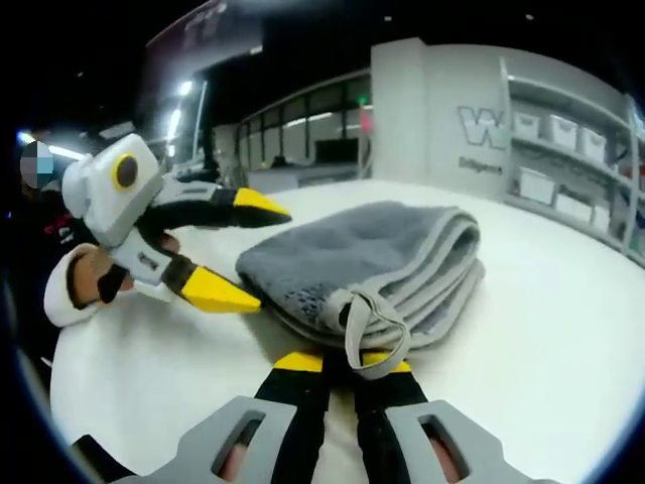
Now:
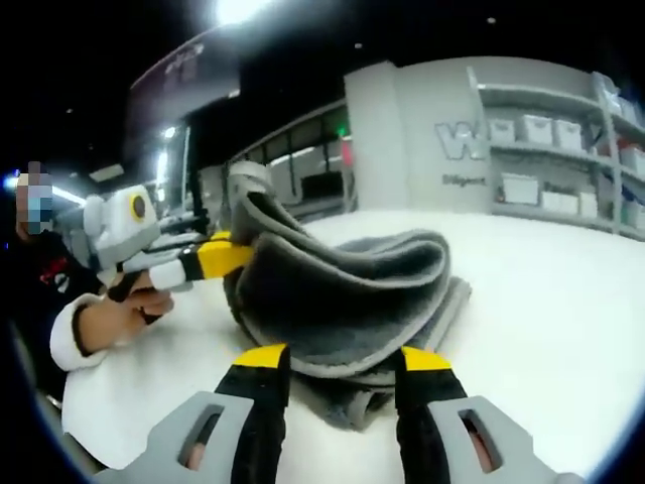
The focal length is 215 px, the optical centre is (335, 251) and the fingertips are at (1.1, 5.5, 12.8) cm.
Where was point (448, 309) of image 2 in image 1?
[466, 284]
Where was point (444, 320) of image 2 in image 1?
[462, 294]
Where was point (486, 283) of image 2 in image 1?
[497, 268]
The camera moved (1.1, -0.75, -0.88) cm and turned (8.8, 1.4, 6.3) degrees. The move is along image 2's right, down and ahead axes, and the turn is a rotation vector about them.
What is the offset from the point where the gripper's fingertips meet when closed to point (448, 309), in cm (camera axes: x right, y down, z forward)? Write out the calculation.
Match in image 1: (466, 284)
Lens distortion: too large to triangulate
Depth by eye ≈ 16.0 cm
Right of the camera ≈ 9.6 cm
Down from the camera ≈ 4.9 cm
From the fingertips = (right, down, depth) − fingertips = (9.6, 4.9, 16.0) − (1.1, 5.5, 12.8) = (8.5, -0.6, 3.2) cm
Would the fingertips close on that exact spot? no
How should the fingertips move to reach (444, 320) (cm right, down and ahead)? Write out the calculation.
Match in image 1: (462, 294)
Lens distortion: too large to triangulate
Depth by eye ≈ 15.0 cm
Right of the camera ≈ 8.7 cm
Down from the camera ≈ 5.5 cm
From the fingertips = (right, down, depth) − fingertips = (8.7, 5.5, 15.0) − (1.1, 5.5, 12.8) = (7.6, 0.0, 2.2) cm
Would the fingertips close on that exact spot? no
